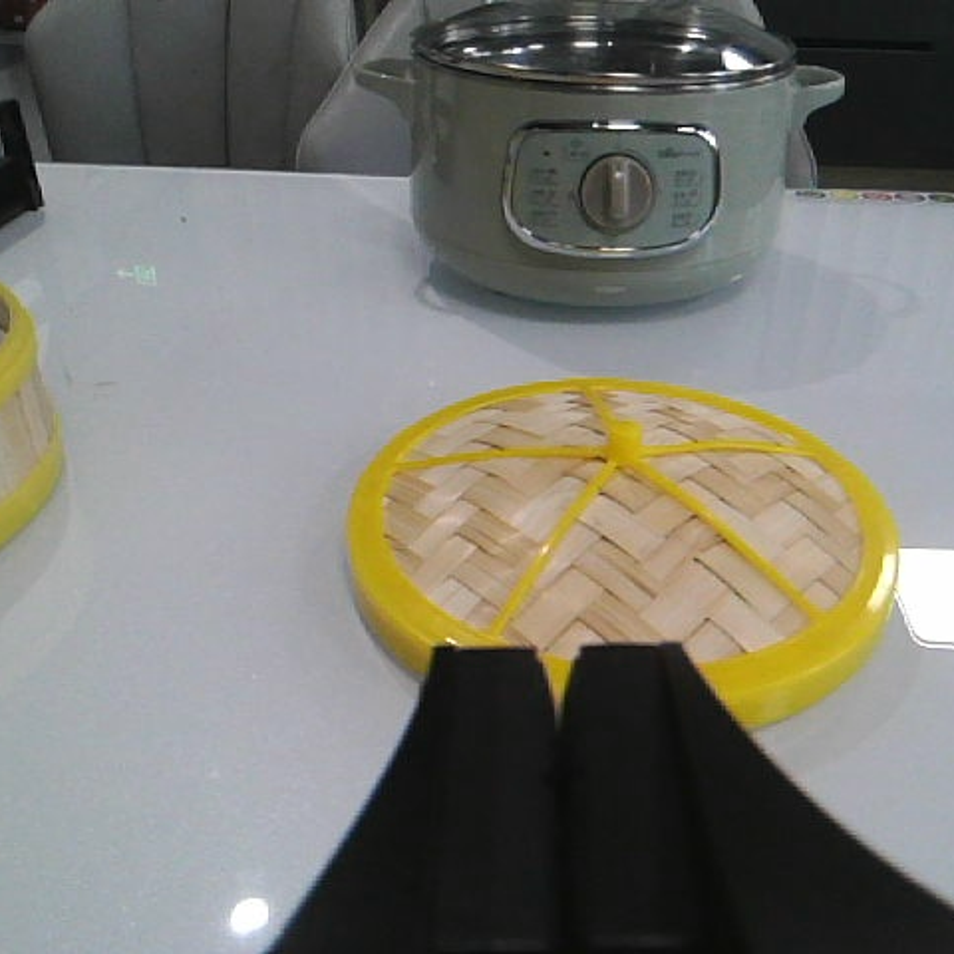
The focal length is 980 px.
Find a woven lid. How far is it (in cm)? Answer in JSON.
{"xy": [551, 517], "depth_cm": 36.4}
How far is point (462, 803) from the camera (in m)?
0.085
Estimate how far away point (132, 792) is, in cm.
29.6
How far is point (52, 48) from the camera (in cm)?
140.3
